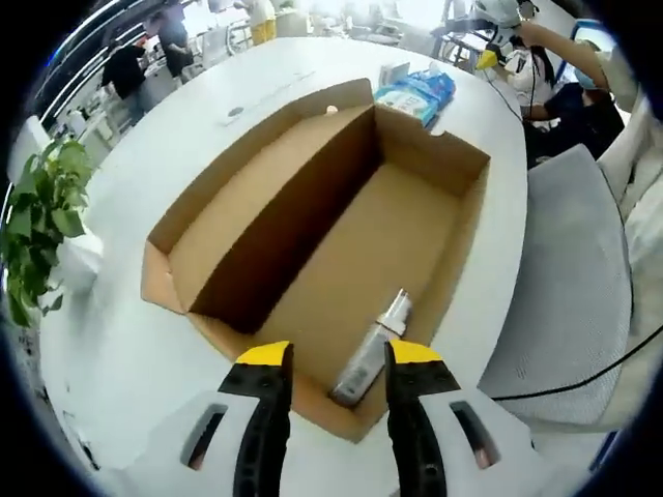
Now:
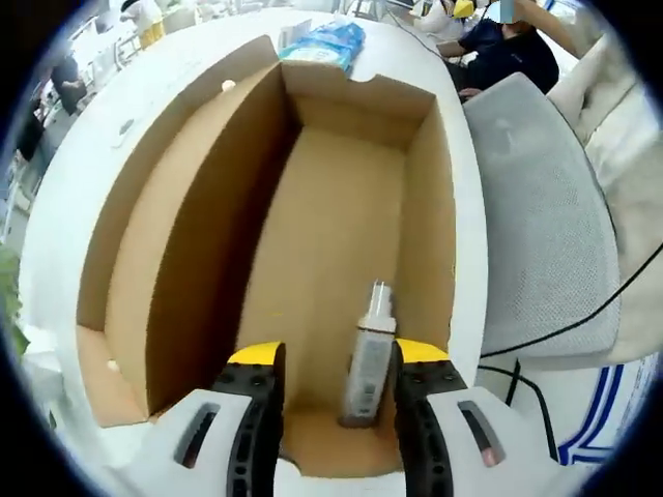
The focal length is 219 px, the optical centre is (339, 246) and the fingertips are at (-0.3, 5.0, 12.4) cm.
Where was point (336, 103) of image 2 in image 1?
[414, 147]
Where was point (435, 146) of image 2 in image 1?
[477, 198]
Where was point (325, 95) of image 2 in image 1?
[405, 140]
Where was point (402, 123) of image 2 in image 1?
[462, 175]
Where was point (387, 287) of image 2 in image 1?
[409, 300]
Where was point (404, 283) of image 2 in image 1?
[423, 301]
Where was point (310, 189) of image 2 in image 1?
[374, 215]
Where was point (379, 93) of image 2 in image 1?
[446, 148]
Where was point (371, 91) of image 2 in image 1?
[440, 144]
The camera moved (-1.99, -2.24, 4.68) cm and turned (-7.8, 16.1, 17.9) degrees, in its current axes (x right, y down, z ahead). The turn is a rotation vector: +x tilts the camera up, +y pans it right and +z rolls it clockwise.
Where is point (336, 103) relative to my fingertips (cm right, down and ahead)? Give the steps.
In image 1: (414, 147)
Lens distortion: too large to triangulate
Estimated depth ≈ 18.9 cm
Right of the camera ≈ -0.3 cm
Down from the camera ≈ -14.6 cm
From the fingertips = (right, down, depth) - fingertips = (-0.3, -14.6, 18.9) - (-0.3, 5.0, 12.4) = (0.0, -19.6, 6.5) cm
Is that point where the fingertips would close? no
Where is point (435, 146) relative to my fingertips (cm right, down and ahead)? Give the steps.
In image 1: (477, 198)
Lens distortion: too large to triangulate
Estimated depth ≈ 15.3 cm
Right of the camera ≈ 7.8 cm
Down from the camera ≈ -8.2 cm
From the fingertips = (right, down, depth) - fingertips = (7.8, -8.2, 15.3) - (-0.3, 5.0, 12.4) = (8.1, -13.2, 2.9) cm
Is that point where the fingertips would close? no
